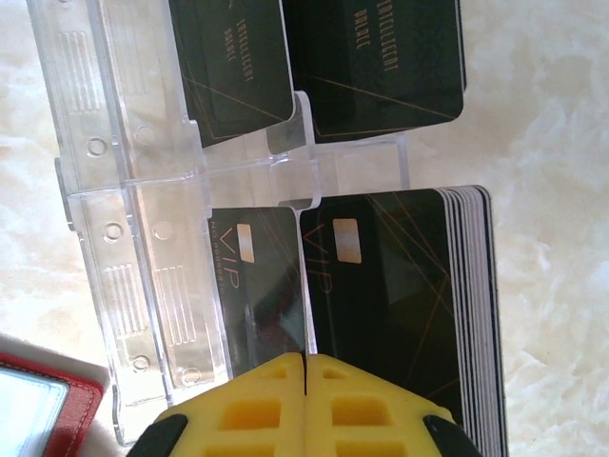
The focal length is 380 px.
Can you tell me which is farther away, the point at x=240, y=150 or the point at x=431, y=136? The point at x=431, y=136
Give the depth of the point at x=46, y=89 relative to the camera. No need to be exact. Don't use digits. Fifteen centimetres
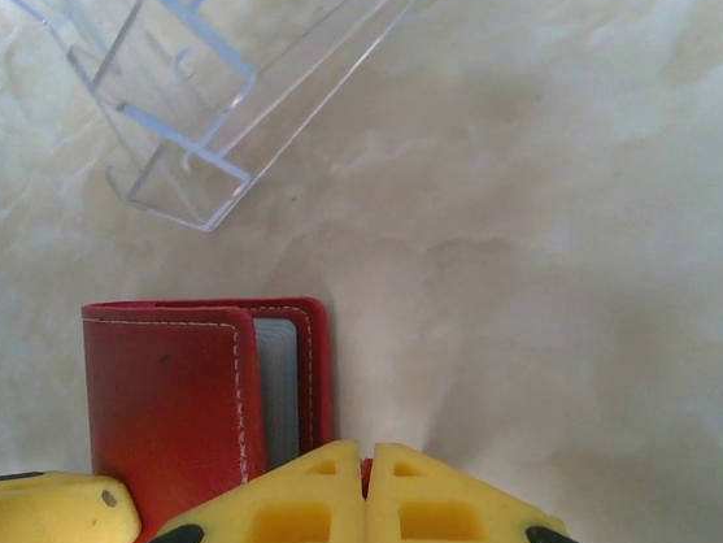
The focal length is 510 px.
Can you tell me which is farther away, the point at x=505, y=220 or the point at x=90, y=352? The point at x=90, y=352
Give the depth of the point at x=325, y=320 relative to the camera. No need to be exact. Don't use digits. Twelve centimetres
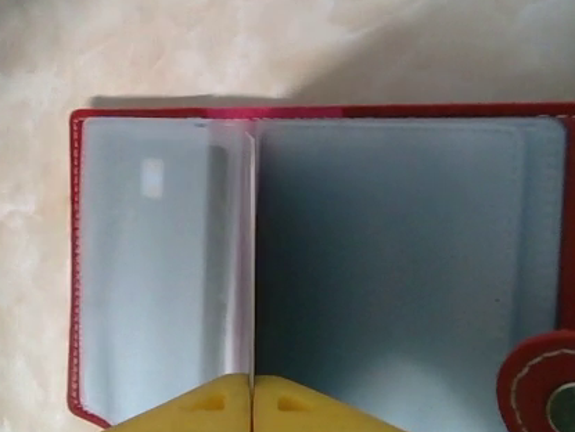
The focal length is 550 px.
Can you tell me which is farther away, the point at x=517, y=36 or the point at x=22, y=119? The point at x=22, y=119
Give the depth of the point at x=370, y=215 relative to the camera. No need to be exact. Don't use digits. Eleven centimetres
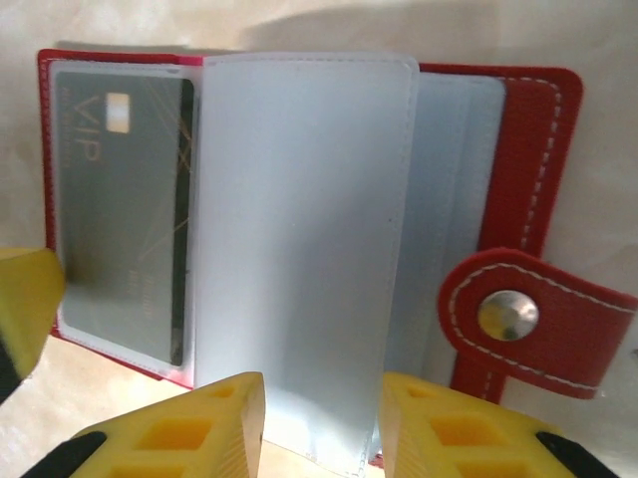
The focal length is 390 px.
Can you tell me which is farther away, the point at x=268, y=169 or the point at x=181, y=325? The point at x=181, y=325
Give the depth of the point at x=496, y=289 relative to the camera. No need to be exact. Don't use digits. Eight centimetres
